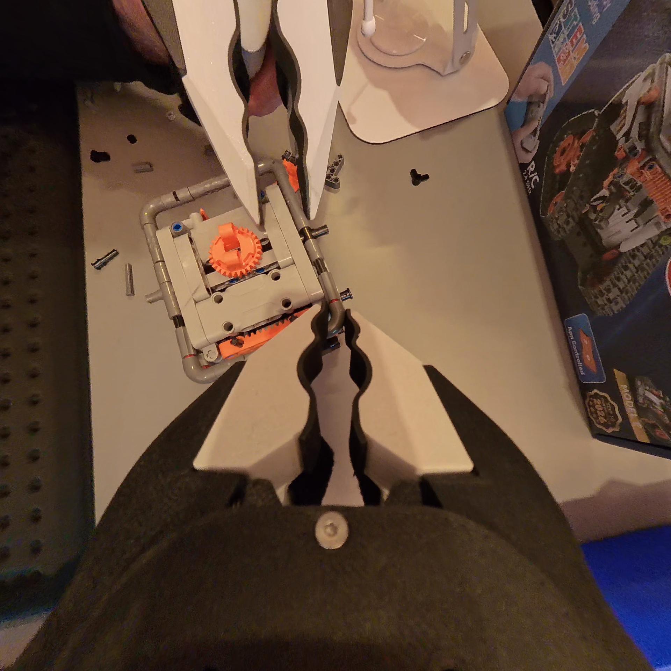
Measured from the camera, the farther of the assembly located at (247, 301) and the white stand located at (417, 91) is the white stand.
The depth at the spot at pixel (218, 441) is seven centimetres.
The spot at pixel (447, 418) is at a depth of eight centimetres.
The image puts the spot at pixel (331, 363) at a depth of twenty-four centimetres.
